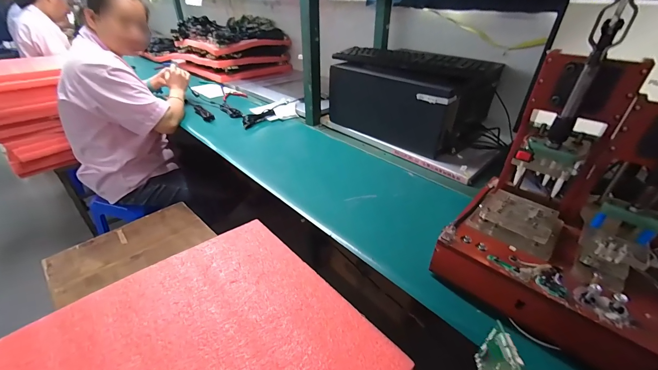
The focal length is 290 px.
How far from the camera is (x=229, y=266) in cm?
56.3

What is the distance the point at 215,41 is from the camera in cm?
135.0

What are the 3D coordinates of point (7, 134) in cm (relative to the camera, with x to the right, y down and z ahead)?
(-129.1, -20.4, 115.7)

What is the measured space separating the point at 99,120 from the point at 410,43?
1115 millimetres

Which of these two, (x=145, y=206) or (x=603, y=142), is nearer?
(x=603, y=142)

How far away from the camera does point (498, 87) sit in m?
0.93

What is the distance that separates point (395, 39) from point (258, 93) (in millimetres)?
633

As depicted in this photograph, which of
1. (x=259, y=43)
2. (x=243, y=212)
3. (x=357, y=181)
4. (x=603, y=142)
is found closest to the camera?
(x=603, y=142)

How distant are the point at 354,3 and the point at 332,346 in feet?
4.26

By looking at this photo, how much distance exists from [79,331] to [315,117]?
0.78 meters

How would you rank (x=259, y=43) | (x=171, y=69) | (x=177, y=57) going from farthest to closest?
(x=177, y=57)
(x=259, y=43)
(x=171, y=69)

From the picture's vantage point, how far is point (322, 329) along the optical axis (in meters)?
0.47

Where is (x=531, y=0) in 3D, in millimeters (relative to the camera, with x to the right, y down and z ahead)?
(496, -450, 704)

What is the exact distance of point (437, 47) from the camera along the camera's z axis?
1.04m

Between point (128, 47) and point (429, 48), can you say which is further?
point (429, 48)

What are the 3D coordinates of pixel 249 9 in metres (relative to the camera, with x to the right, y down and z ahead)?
(-0.518, -1.146, 1.881)

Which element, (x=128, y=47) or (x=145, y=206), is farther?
(x=145, y=206)

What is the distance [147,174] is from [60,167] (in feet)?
2.14

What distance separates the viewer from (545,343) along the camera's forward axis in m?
0.38

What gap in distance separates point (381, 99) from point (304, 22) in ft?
1.04

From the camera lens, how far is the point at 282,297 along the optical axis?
51.1cm

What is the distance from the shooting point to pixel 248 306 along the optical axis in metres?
0.49

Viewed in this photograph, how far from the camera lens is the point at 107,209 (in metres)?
1.18
